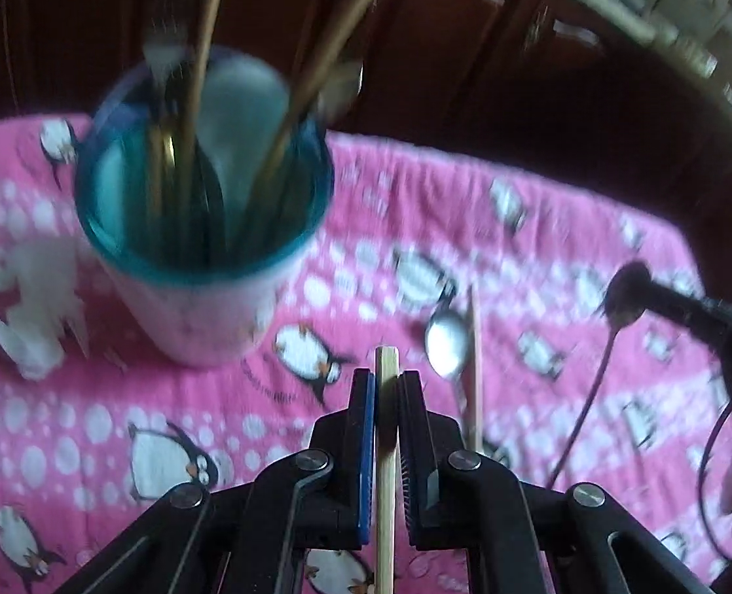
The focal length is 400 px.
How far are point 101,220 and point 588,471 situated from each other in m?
0.35

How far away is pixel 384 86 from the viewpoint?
865 millimetres

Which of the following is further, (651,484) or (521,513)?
(651,484)

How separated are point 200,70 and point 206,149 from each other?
0.04 m

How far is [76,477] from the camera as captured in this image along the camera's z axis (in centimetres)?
16.6

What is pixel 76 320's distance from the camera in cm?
20.5

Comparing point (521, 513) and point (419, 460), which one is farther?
point (419, 460)

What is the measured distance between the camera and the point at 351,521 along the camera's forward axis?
2.75 inches

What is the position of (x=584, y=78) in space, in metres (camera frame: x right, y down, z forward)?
(0.596, -0.603, 0.873)

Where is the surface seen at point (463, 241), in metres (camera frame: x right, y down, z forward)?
(0.082, -0.047, 0.331)

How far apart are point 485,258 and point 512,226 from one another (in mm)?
43

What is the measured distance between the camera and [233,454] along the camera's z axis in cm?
20.7

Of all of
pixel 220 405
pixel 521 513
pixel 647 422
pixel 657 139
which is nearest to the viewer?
pixel 521 513

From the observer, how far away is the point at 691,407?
333 mm

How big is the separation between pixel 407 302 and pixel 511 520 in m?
0.24

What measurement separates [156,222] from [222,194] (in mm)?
40

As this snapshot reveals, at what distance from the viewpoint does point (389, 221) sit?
1.021 feet

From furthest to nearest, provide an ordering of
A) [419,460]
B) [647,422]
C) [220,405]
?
[647,422] > [220,405] > [419,460]

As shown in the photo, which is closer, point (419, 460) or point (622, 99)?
point (419, 460)

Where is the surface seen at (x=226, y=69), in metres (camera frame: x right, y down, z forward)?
(-0.072, -0.115, 0.172)

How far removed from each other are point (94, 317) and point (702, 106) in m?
1.18

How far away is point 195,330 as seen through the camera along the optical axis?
0.17 m

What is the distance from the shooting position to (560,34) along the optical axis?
0.76 metres
